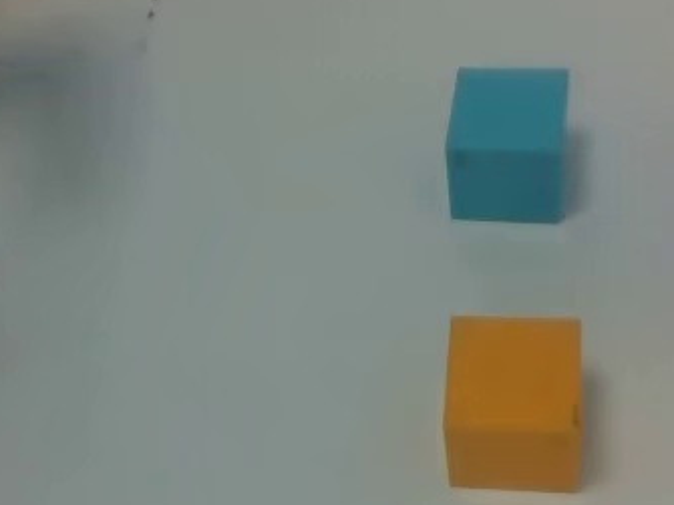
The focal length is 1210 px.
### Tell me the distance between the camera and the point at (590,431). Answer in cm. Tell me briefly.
Roughly 38 cm from the viewpoint.

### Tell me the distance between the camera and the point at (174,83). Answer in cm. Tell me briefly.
Roughly 50 cm from the viewpoint.

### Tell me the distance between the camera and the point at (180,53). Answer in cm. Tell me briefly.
Roughly 51 cm from the viewpoint.

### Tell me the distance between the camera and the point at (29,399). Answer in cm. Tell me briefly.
Roughly 41 cm from the viewpoint.

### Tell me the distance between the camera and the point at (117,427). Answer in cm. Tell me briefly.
Roughly 40 cm from the viewpoint.

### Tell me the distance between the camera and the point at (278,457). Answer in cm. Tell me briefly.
Roughly 39 cm from the viewpoint.

